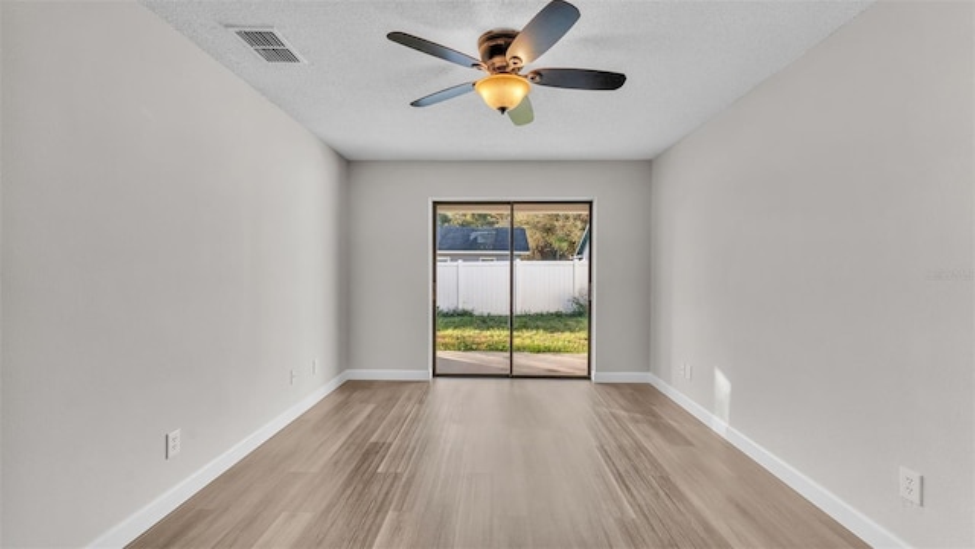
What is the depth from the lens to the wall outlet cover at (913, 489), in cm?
178.1
